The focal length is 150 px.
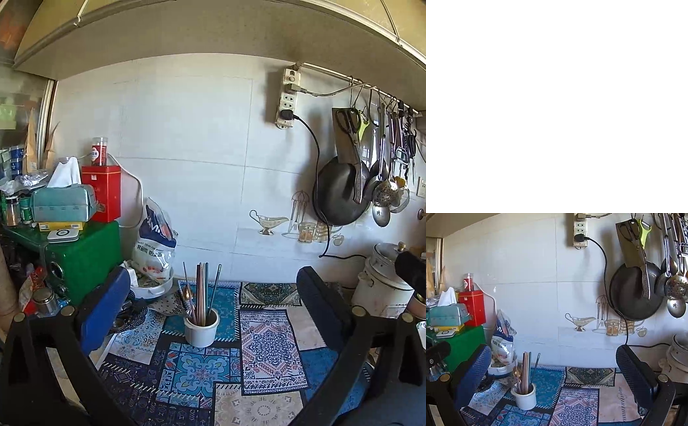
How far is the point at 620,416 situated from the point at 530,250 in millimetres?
797

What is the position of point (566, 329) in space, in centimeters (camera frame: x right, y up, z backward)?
(4.1, -4.8, -67.4)

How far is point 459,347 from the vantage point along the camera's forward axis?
0.587 meters

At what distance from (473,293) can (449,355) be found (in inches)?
13.41

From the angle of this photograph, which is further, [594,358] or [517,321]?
[517,321]

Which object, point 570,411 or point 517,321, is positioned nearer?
point 570,411

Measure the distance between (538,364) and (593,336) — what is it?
1.058 feet

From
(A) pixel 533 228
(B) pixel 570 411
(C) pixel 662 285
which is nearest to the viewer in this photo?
(C) pixel 662 285

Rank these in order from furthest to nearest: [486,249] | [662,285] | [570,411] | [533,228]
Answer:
[486,249] > [533,228] > [570,411] > [662,285]

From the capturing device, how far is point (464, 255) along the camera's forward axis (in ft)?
2.380

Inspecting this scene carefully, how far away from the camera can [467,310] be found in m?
0.696

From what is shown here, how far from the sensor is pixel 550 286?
2.089 feet

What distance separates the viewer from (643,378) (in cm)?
7.4

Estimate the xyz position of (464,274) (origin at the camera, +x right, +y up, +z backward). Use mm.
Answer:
(-515, 239, -685)

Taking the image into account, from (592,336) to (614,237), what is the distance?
0.434 m

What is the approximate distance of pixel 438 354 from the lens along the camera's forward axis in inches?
4.71

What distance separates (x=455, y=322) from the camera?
601 mm

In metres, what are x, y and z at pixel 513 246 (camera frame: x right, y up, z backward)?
(-0.205, 0.343, -0.629)

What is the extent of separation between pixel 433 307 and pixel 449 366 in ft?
1.035

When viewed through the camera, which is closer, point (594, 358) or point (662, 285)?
point (662, 285)

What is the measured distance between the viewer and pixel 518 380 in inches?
21.34

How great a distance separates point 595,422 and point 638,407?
18.8cm

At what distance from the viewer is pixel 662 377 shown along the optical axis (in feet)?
0.231
